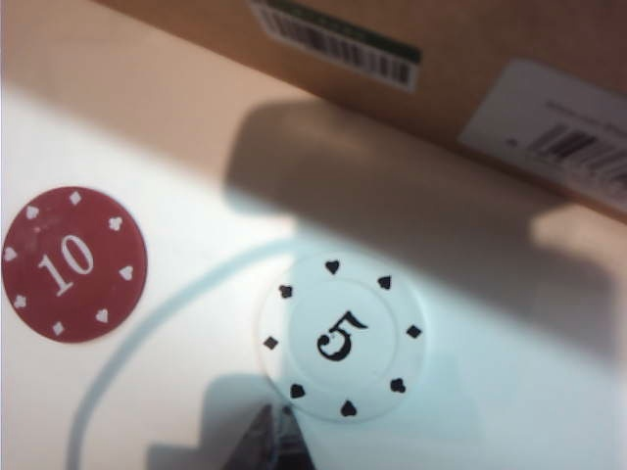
Operator: How far must I translate sideways so my jaws align with the dark red chip located at [73, 262]? Answer in cm.
Robot: 5.3 to the left
Operator: Distance between end-effector fingertips and the white chip located at [343, 337]? Answer in cm. Digits only.
Robot: 2.1
Operator: How far in the gripper's pointing direction does the dark red chip located at [73, 262] lie beyond the fingertips? Answer in cm. Digits only.
Robot: 2.8
Operator: How much up-down offset separates the dark red chip located at [73, 262] from the TCP's approach line in the tool frame? Answer in cm.
Robot: 1.7 up
